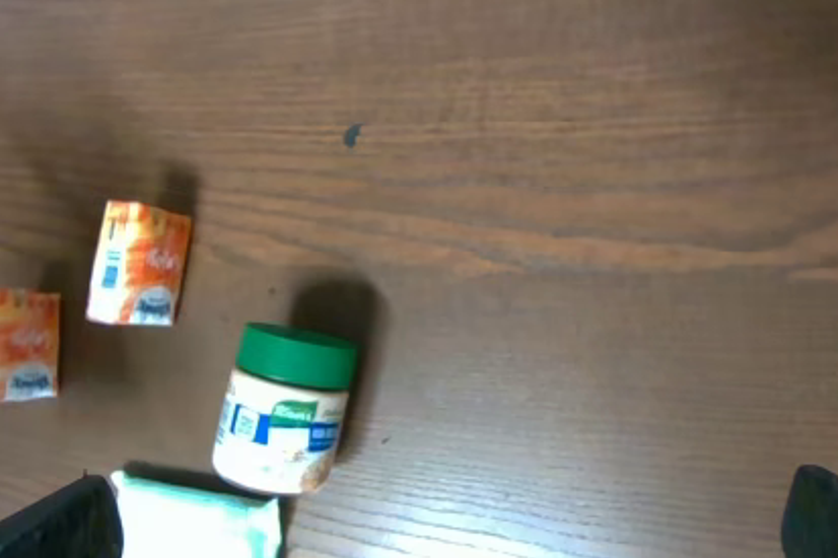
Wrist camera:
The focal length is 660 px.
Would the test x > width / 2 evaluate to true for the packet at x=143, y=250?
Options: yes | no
no
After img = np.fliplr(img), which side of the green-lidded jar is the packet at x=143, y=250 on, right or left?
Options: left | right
right
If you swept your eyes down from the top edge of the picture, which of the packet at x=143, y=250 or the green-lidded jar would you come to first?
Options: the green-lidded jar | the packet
the packet
